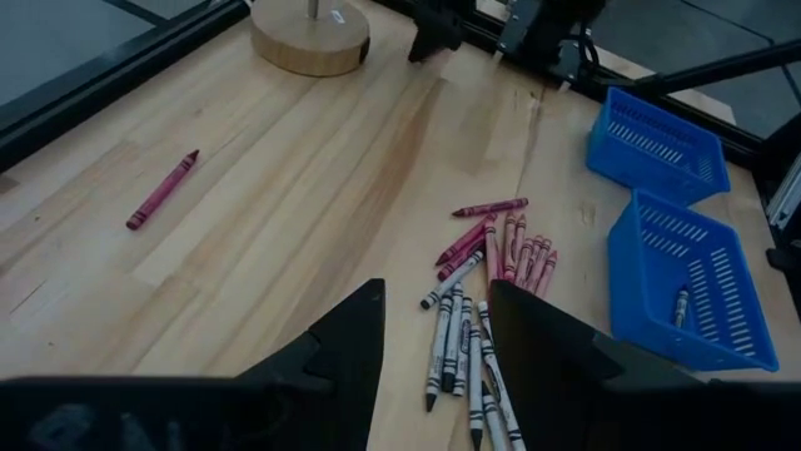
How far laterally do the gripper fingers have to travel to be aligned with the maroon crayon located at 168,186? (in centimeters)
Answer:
left: 20.5 cm
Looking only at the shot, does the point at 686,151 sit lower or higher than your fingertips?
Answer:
higher
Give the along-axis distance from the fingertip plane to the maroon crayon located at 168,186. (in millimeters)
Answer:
approximately 228 mm
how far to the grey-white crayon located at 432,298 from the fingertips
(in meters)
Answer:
approximately 0.224 m
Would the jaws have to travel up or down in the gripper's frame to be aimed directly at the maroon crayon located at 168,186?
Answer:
down
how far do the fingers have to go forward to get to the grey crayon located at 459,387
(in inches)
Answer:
approximately 5.5 in
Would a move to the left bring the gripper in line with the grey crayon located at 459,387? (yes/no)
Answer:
no
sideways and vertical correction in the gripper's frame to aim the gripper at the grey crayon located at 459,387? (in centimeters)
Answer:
right: 3.1 cm / down: 15.3 cm
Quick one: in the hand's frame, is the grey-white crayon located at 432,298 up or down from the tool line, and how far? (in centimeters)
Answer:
down: 11.0 cm
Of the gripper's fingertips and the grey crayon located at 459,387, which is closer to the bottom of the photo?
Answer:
the grey crayon located at 459,387
